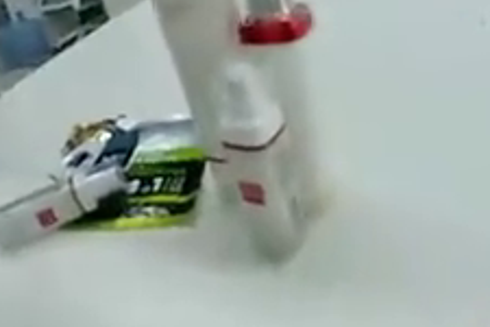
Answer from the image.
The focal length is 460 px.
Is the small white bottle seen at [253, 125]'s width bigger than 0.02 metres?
Yep.
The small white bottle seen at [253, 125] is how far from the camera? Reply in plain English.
0.223 metres or so.
